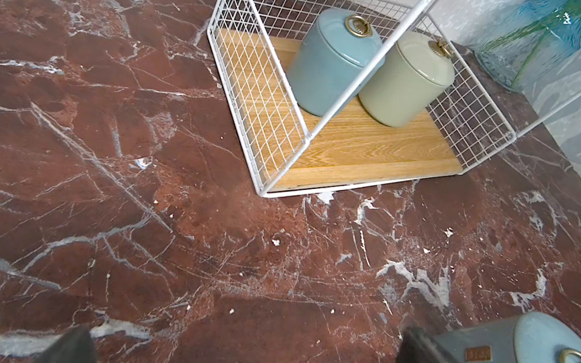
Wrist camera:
What distance separates the point at x=534, y=89 from the camera? Roughly is fine. Answer in a sentence.

The camera is separated from the point at x=534, y=89 by 0.82 m.

Find the depth of the point at x=80, y=216. Roughly is fine. Answer in a sentence.

From where the picture was taken, the point at x=80, y=216 is about 0.21 m away.

Which is further into the scene, the point at x=240, y=226 or the point at x=488, y=182? Answer in a sentence.

Of the two, the point at x=240, y=226 and the point at x=488, y=182, the farther is the point at x=488, y=182.

Tell me the distance from the viewpoint to the point at x=343, y=123. Roughly is fine. Answer in a sentence.

From the viewpoint of this photo, the point at x=343, y=123 is 0.38 m away.

